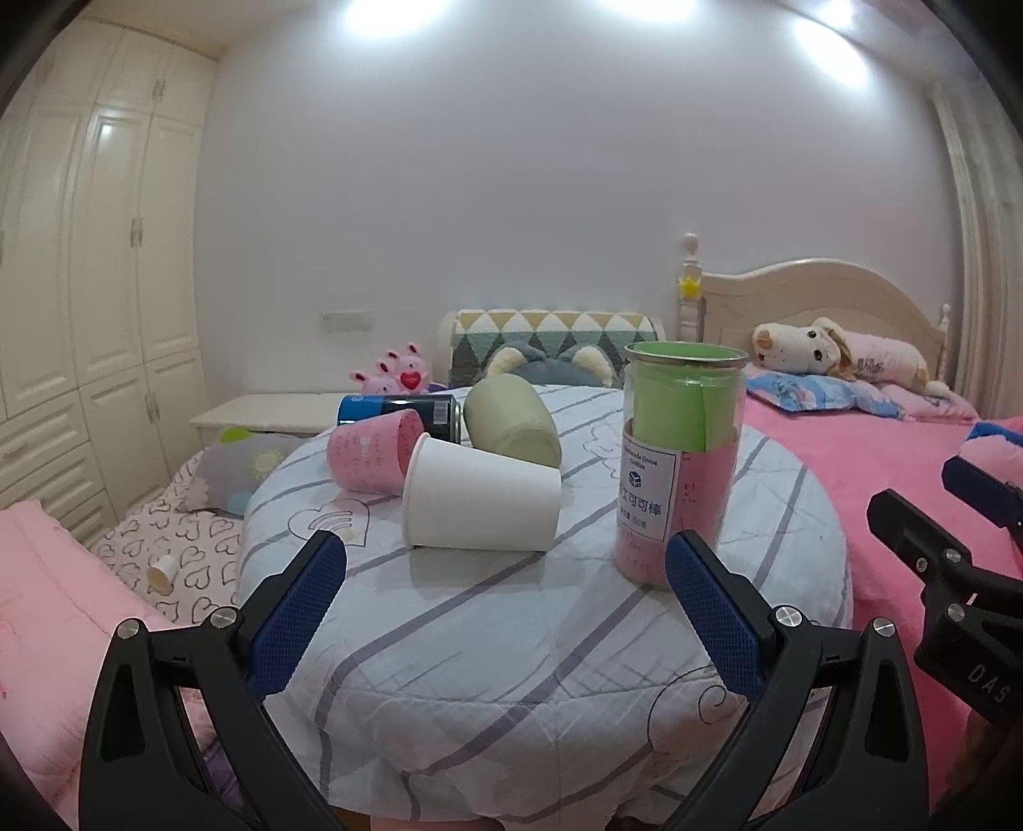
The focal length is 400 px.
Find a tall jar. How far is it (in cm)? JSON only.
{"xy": [683, 390], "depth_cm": 16.9}
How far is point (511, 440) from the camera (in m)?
0.301
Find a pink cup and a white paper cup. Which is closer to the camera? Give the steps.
Pink cup: pixel (371, 451), depth: about 28.2 cm
White paper cup: pixel (463, 497), depth: about 21.3 cm
Comparison: 21.3 < 28.2
Closer: white paper cup
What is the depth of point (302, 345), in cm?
150.1
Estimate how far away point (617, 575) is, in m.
0.213
